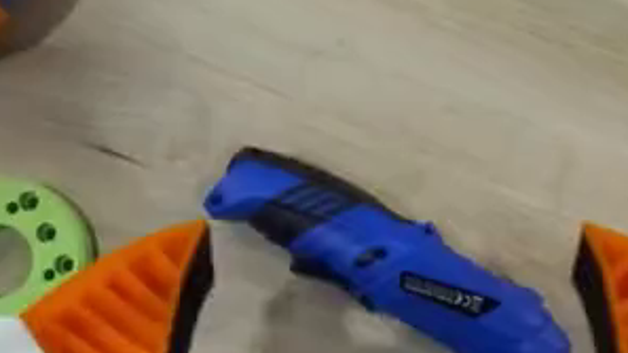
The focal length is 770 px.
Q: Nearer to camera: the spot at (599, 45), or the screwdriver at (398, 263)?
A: the screwdriver at (398, 263)
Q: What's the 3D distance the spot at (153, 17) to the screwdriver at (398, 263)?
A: approx. 20.0 cm
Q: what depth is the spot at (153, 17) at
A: approx. 45.0 cm
